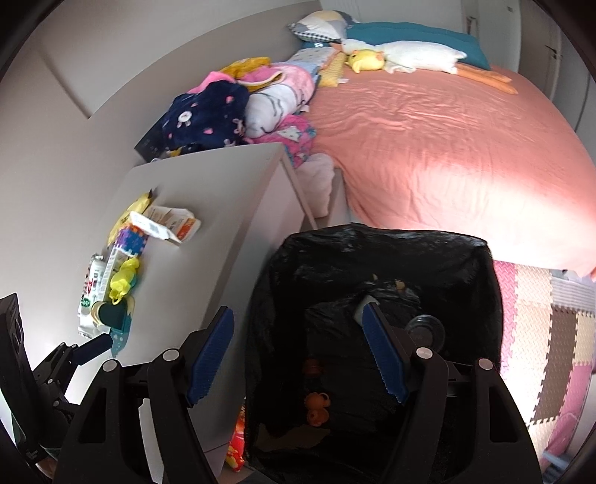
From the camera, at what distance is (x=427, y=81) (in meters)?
0.77

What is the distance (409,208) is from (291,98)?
567 millimetres

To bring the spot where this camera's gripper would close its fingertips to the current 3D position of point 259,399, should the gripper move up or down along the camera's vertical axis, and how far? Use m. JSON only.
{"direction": "down", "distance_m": 0.175}

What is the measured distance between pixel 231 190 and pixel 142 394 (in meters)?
0.28

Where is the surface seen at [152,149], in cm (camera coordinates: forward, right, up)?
(54.6, -44.3, 31.1)

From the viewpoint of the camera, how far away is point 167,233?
24.0cm

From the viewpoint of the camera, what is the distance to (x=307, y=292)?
1.404 feet

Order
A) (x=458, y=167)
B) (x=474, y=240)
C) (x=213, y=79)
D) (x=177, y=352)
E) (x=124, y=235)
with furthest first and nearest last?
(x=458, y=167) → (x=213, y=79) → (x=124, y=235) → (x=474, y=240) → (x=177, y=352)

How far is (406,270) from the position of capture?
35.0 centimetres

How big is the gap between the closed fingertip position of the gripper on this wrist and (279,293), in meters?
0.23

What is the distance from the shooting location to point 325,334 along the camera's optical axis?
17.77 inches

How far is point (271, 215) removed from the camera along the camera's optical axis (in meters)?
0.34

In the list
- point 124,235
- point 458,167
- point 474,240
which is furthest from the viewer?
point 458,167

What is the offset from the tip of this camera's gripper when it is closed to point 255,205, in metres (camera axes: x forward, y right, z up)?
(0.160, -0.056, 0.095)

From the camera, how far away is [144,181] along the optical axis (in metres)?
0.42

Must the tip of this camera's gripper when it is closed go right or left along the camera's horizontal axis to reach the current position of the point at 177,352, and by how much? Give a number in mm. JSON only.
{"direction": "left", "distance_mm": 47}

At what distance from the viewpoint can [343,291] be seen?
44.6 cm

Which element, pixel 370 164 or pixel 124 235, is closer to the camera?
pixel 124 235

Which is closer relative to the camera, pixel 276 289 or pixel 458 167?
pixel 276 289

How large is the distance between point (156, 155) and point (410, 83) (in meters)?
1.14

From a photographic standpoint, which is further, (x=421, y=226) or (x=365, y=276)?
(x=421, y=226)

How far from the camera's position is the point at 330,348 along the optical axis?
0.44 m

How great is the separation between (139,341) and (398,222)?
0.85m

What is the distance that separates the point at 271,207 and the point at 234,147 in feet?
0.45

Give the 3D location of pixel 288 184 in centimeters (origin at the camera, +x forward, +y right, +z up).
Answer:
(37.5, -1.6, 11.1)

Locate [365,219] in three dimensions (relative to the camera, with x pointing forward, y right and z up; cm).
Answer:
(86.5, 26.4, 12.2)

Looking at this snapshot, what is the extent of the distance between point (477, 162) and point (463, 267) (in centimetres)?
51.8
